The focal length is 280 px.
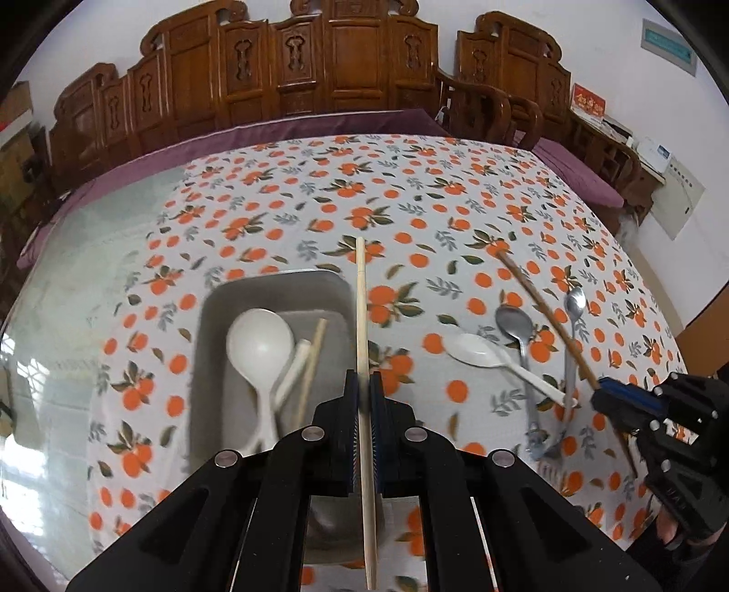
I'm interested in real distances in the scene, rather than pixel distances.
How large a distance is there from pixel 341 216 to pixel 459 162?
11.65 inches

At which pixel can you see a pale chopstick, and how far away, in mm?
[361, 310], 151 mm

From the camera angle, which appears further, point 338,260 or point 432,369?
point 338,260

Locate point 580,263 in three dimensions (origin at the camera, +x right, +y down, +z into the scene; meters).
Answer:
(0.328, -0.071, 0.328)

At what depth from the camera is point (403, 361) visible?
23.8cm

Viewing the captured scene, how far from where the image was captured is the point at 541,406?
21.2 centimetres

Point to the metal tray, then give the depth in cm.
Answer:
(213, 310), 20.9 cm

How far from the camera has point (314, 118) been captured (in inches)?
34.58

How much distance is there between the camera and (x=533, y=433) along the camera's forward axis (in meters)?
0.199

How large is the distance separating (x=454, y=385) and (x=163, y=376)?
27.2 cm

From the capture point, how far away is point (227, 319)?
0.736 feet

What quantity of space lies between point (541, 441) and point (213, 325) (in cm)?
30.4

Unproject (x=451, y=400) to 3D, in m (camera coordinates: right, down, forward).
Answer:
(0.073, 0.076, 0.219)

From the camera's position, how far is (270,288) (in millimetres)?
226

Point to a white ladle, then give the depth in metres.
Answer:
[259,342], 0.216 metres

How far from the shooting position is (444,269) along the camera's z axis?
0.986 feet

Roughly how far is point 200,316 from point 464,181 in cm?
43.6

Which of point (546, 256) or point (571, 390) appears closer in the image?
point (571, 390)

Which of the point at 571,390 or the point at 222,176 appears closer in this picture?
the point at 571,390

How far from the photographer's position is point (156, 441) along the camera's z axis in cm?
17.9
